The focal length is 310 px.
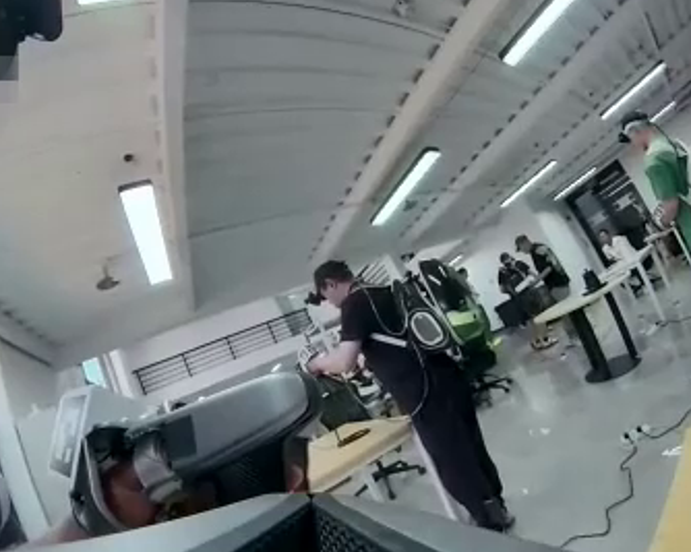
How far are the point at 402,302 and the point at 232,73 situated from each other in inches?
64.53

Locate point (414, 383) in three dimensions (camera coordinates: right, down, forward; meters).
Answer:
(0.304, 0.452, 1.278)

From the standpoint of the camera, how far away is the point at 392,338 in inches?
51.19

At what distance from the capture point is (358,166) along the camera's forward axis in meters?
3.18

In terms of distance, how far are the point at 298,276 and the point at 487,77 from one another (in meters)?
3.35

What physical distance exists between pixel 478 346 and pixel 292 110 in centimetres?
351.8

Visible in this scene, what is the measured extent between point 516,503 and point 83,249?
352.9 cm

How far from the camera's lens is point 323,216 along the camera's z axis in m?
3.72

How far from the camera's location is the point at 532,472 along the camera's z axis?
64.13 inches

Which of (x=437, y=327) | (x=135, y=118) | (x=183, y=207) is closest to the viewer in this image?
(x=437, y=327)

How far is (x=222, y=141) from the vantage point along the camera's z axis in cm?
207.3

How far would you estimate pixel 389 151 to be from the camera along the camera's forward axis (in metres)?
2.98

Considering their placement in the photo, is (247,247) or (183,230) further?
(247,247)

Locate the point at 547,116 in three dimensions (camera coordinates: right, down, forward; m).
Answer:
(2.774, -2.273, 3.909)

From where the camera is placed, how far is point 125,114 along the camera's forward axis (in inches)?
58.39

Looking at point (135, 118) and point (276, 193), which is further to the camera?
point (276, 193)

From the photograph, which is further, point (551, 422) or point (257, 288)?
point (257, 288)

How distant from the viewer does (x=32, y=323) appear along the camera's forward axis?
2.23 metres

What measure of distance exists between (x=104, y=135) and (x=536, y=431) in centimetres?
367.9

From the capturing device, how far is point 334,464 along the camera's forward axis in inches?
49.65

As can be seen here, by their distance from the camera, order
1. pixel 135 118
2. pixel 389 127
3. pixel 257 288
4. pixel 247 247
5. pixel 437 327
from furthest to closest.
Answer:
1. pixel 257 288
2. pixel 247 247
3. pixel 389 127
4. pixel 135 118
5. pixel 437 327

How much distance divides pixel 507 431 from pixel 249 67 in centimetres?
340.3

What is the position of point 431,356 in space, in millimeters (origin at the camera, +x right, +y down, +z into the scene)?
(374, 338, 1301)
